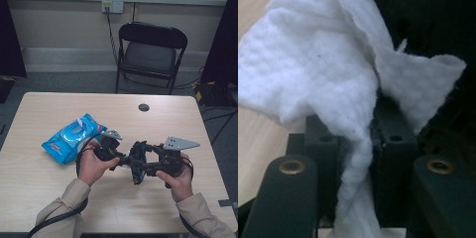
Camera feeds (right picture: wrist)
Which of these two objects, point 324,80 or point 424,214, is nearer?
point 424,214

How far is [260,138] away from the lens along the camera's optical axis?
0.18m

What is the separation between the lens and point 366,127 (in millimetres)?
87

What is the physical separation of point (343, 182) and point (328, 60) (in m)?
0.04

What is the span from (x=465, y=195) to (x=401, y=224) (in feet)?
0.08

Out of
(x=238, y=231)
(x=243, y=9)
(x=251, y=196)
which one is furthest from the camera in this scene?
(x=243, y=9)

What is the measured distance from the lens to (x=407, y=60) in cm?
8.5

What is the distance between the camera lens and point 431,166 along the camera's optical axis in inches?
2.94

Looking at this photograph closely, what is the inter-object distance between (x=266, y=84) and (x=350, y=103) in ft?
0.09

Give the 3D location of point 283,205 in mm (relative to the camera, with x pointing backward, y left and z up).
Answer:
(-59, 14, -16)

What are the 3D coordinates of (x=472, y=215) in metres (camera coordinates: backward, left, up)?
(-0.059, -0.020, -0.017)

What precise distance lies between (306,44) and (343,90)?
0.067 feet

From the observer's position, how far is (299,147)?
87 mm

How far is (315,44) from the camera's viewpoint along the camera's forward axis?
0.308 feet

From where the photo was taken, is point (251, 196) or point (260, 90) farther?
point (251, 196)

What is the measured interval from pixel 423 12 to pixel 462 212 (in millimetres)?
50

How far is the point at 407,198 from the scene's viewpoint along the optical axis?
0.08m

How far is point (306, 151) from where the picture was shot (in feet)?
0.25

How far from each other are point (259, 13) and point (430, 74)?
18.7 cm

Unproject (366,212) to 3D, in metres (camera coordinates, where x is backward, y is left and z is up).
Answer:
(-0.087, -0.002, -0.025)

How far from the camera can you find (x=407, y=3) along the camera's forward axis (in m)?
0.08

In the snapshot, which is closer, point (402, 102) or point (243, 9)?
point (402, 102)

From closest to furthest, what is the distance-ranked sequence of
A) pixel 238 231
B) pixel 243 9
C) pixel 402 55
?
pixel 238 231
pixel 402 55
pixel 243 9
